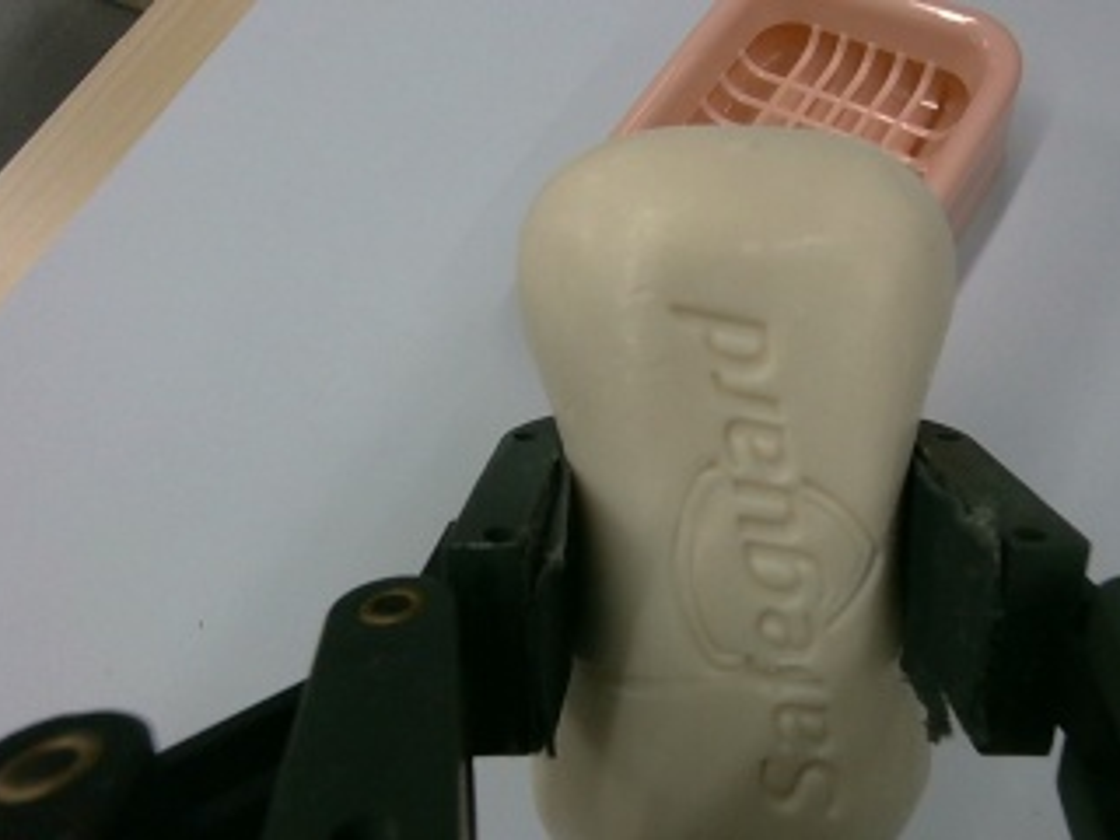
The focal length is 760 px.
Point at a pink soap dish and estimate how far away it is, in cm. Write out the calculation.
Location: (887, 71)
Opposite edges: (688, 42), (1005, 131)
Size in pixels = sqrt((1005 - 688)^2 + (131 - 42)^2) = 329 px
Physical size: about 9.3 cm
Depth = focal length * physical size / size in pixels = 760 * 9.3 / 329 = 21.5 cm
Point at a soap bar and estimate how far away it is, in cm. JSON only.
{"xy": [736, 288], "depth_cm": 7.8}
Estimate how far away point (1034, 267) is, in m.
0.207
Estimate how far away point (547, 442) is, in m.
0.096
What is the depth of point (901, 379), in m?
0.083
